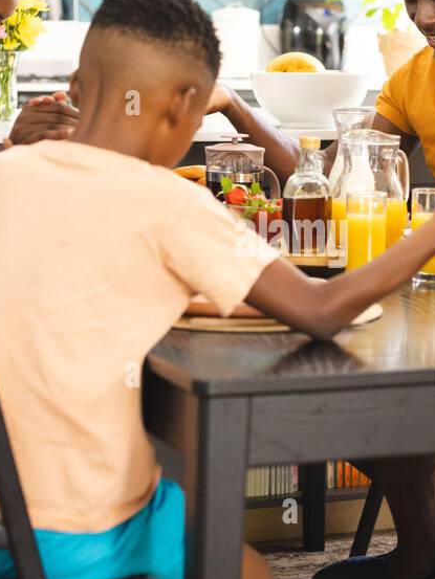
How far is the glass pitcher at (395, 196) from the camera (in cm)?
193.3
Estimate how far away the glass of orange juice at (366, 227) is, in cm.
184.8
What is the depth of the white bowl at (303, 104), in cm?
294.7
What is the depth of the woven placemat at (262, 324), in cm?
152.1
